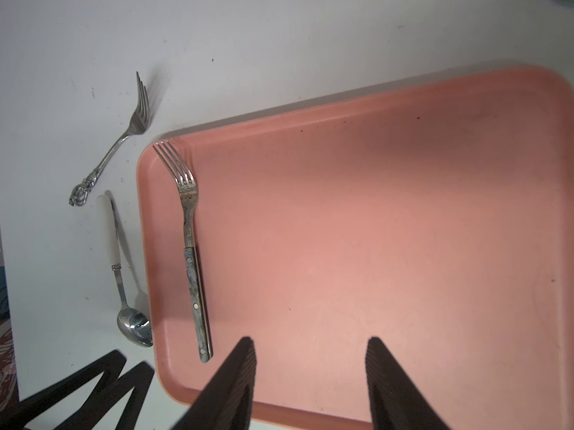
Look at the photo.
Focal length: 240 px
If the items were listed from top to bottom as they appear in the image, would the fork located at (139, 123) come before the spoon located at (132, 321)?

yes

If you pan a magnifier downward starting at the photo's top edge, which of the spoon located at (132, 321) or the fork located at (139, 123) does it pass over first?

the fork

